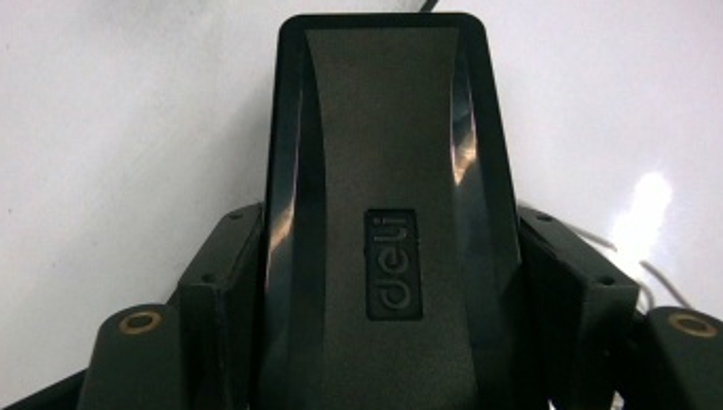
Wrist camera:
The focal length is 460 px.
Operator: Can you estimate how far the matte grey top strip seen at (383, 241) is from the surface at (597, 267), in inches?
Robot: They're about 1.3 in apart.
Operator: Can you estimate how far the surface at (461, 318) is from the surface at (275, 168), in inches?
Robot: They're about 1.6 in apart.
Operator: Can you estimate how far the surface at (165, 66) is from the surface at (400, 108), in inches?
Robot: They're about 3.9 in apart.
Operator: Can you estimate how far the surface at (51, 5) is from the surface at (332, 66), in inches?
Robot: They're about 5.1 in apart.
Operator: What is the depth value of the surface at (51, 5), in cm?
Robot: Close to 15.8 cm.
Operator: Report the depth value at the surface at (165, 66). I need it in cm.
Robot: Maybe 15.0 cm.
